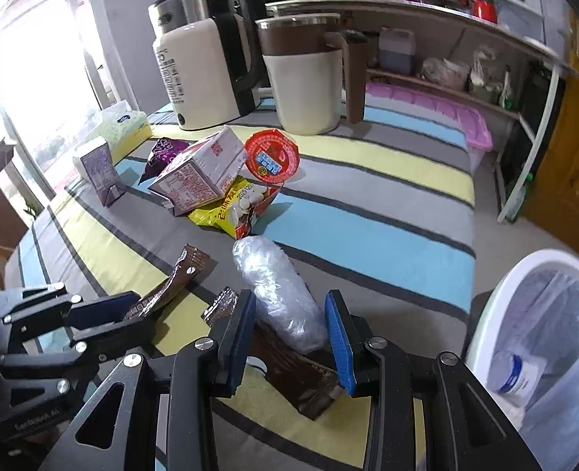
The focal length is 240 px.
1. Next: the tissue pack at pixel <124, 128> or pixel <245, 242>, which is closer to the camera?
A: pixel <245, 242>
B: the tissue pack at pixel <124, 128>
A
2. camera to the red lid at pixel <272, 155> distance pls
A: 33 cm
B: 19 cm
B
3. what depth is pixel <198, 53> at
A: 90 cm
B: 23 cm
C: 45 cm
B
